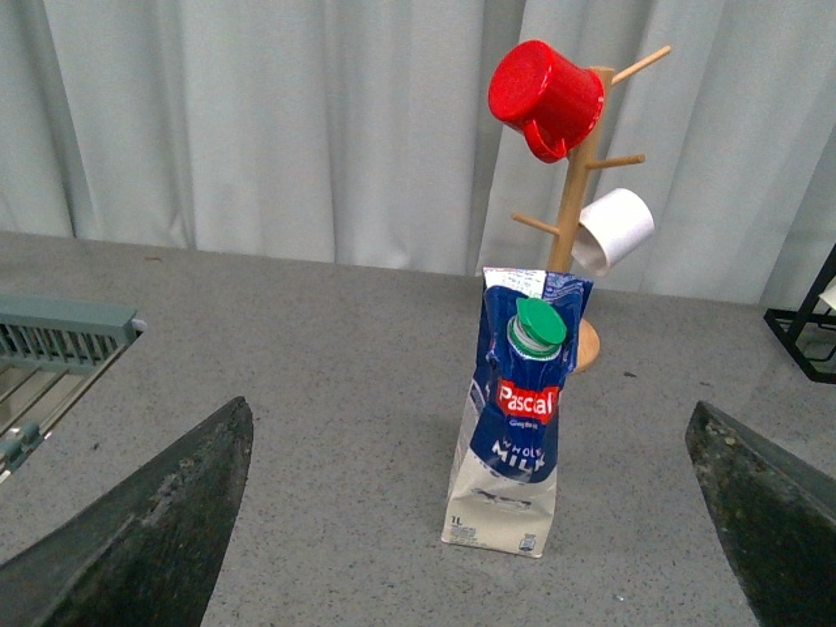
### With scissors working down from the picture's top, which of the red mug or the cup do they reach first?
the red mug

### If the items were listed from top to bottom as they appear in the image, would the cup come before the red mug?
no

